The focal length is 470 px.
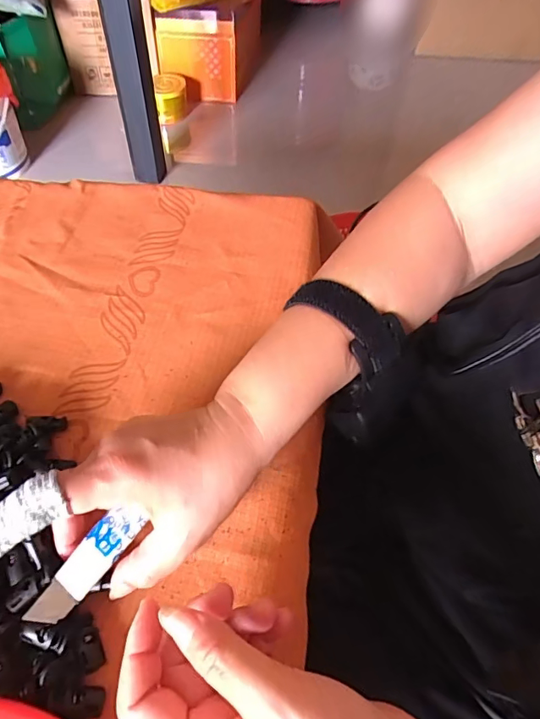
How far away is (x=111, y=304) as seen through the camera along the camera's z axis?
394 mm

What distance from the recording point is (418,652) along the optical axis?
307 millimetres

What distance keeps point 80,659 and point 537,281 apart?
0.37 meters

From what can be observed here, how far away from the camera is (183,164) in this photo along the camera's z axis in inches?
65.12

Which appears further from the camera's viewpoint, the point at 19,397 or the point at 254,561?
the point at 19,397

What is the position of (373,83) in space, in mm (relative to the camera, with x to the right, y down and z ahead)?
(419, -1160, 2066)

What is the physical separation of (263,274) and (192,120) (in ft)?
4.74

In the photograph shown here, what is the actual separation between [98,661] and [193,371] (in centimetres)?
19.3

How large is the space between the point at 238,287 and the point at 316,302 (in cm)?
13.9

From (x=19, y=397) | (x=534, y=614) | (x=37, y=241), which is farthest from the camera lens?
(x=37, y=241)

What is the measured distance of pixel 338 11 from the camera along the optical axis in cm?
198.0

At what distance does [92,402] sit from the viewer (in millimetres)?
335

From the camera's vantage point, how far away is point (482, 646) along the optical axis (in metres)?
0.29

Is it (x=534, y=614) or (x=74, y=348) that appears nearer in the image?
(x=534, y=614)

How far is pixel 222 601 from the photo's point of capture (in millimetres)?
213

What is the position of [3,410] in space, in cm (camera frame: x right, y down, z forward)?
(-19.1, 3.7, 31.5)

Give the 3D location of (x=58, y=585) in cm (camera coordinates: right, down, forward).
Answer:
(-10.9, 11.6, 23.0)

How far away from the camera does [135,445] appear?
0.23 m

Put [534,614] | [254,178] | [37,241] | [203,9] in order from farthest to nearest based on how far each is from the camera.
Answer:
[254,178], [203,9], [37,241], [534,614]

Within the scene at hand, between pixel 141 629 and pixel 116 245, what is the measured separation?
34.5cm

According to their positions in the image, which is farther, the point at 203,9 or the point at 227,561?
the point at 203,9

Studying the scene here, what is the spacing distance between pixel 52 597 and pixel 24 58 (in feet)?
5.70

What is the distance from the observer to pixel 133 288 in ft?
1.33
